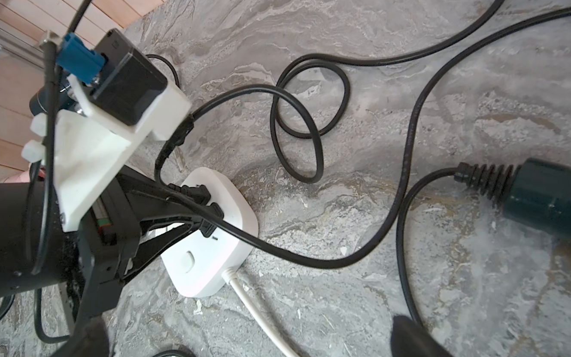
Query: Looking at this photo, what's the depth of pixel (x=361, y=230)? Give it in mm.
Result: The depth is 229 mm.
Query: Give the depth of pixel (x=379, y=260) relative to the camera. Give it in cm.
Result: It's 21.8 cm away.
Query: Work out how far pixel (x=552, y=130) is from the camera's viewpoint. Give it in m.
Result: It's 0.192 m away.
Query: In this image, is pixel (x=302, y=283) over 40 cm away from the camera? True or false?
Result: False
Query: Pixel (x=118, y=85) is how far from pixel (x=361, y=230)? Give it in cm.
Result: ~18.7 cm
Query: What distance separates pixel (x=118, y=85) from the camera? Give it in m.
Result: I'd estimate 0.122 m.
